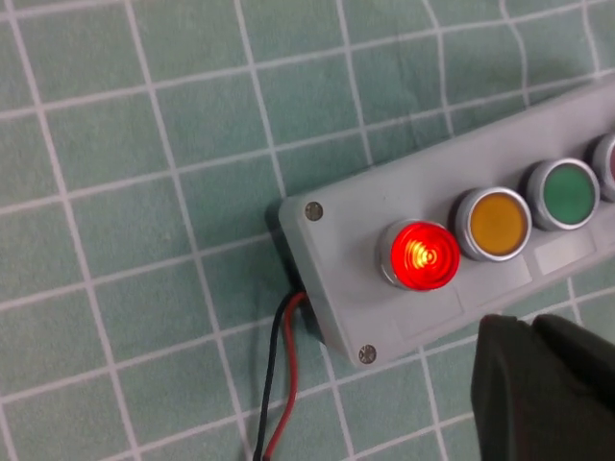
Q: I'd like to know the distance between the lit red button at (423, 255) and the spot at (600, 162). A rough figure will do.
A: approximately 3 inches
Q: From this vantage point, how far off is the spot at (528, 420)? A rough figure will do.
A: approximately 3 inches
Q: I need to know: is the spot at (33, 22) over 20 inches from the camera?
A: no
Q: From the camera, how far is the spot at (279, 43)? A rough figure will do.
A: approximately 11 inches
Q: Can you tell me whether the lit red button at (423, 255) or the spot at (307, 40) is closer to the camera?
A: the lit red button at (423, 255)
